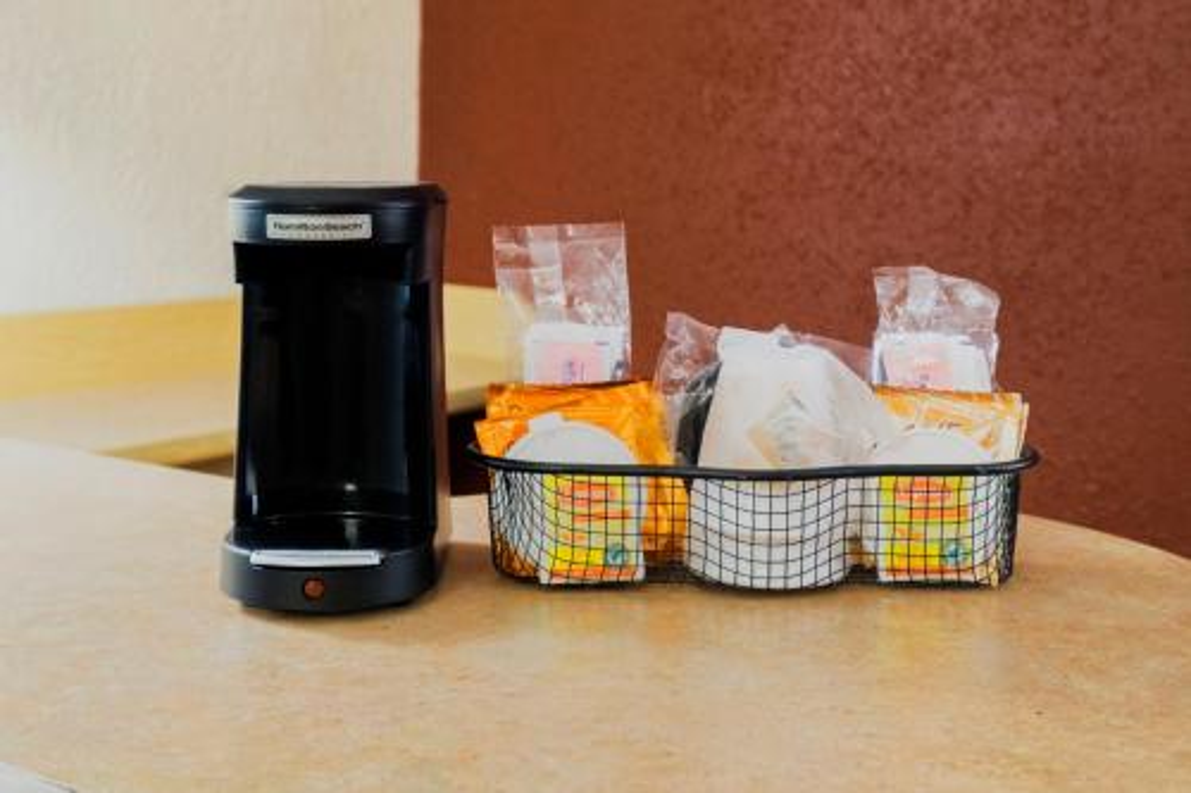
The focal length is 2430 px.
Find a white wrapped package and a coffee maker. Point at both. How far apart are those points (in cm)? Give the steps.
White wrapped package: pixel (782, 436), depth ≈ 119.9 cm
Coffee maker: pixel (337, 398), depth ≈ 124.3 cm
Gap across the image ≈ 22.5 cm
Depth gap = 124.3 − 119.9 = 4.4 cm
Straight-line distance = √(gap across the image² + depth gap²) = √(22.5² + 4.4²) = 22.9 cm
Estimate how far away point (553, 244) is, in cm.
125.2
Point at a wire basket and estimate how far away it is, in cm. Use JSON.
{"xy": [756, 522], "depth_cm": 119.4}
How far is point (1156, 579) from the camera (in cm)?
125.3
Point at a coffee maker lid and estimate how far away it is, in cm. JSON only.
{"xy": [329, 213], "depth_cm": 116.3}
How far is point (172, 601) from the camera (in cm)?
119.5
